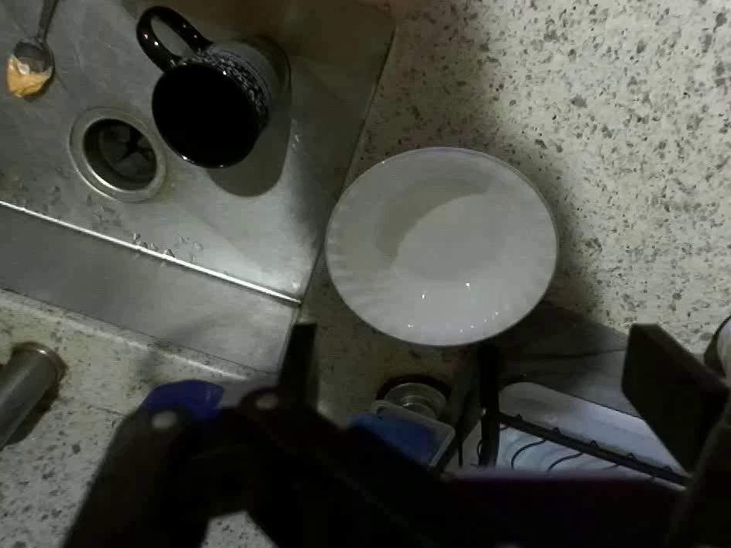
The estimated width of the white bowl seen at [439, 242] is 17.9 cm.
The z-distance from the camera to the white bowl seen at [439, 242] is 48.2 cm.
